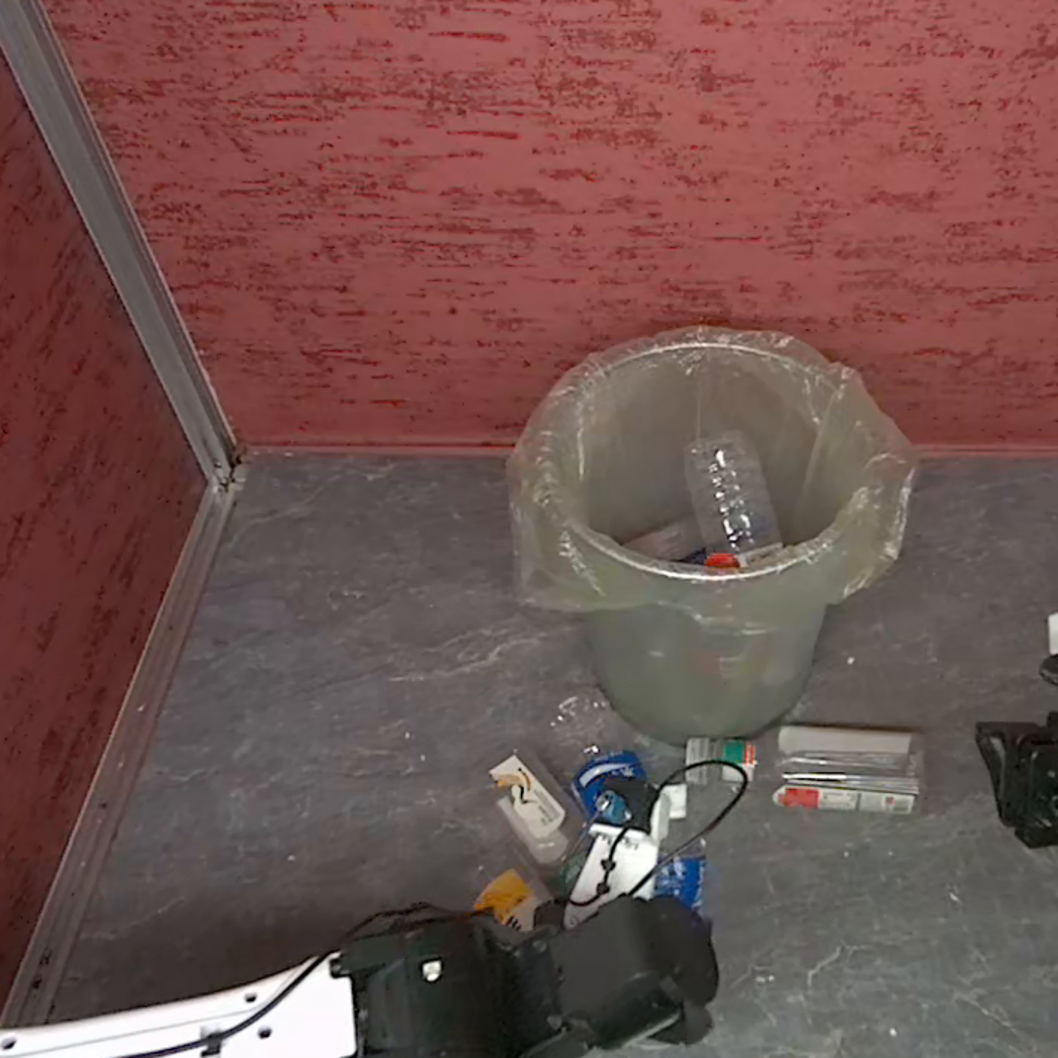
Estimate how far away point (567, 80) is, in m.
0.925
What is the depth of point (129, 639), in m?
1.113
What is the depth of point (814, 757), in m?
0.989
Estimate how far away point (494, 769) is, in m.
0.924
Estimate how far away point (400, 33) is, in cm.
89.2
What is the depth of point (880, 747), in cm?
97.7
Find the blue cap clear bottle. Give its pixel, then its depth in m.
(728, 475), 0.999 m
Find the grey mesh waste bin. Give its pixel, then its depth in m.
(772, 488), 0.982 m
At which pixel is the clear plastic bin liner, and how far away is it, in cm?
(771, 488), 98.2 cm
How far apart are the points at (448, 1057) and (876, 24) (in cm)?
81.1
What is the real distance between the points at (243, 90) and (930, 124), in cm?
59.9
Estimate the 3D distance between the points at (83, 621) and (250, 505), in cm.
23.8
